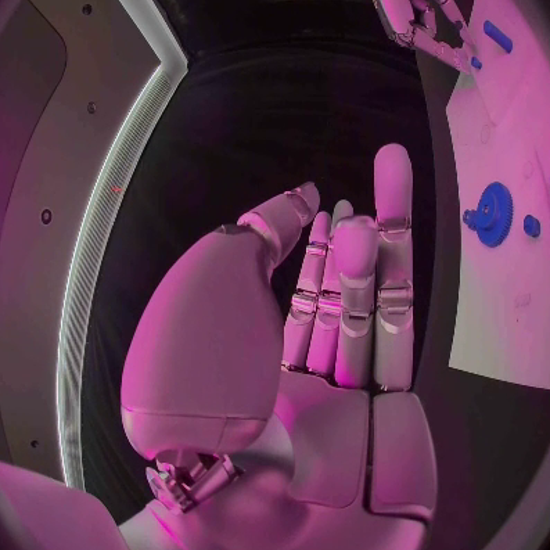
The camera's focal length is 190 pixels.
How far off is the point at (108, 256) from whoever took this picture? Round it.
46 inches.
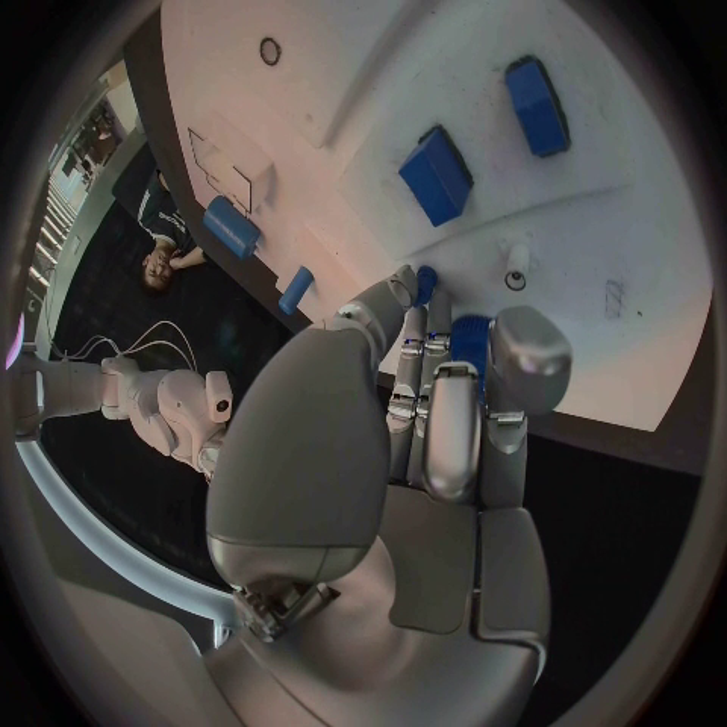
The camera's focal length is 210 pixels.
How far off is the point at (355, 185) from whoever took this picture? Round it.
3 inches.
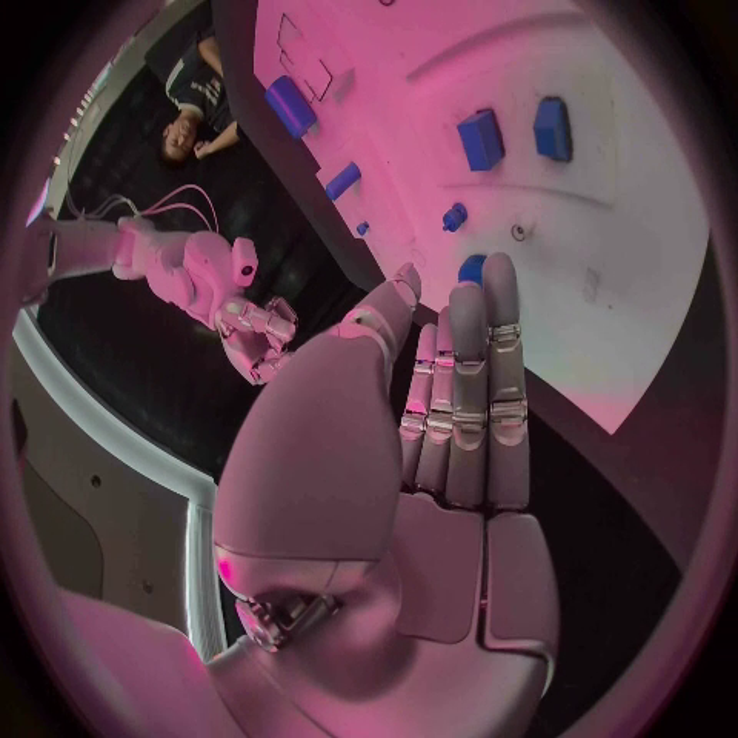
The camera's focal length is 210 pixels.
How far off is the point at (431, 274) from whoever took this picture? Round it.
10 inches.
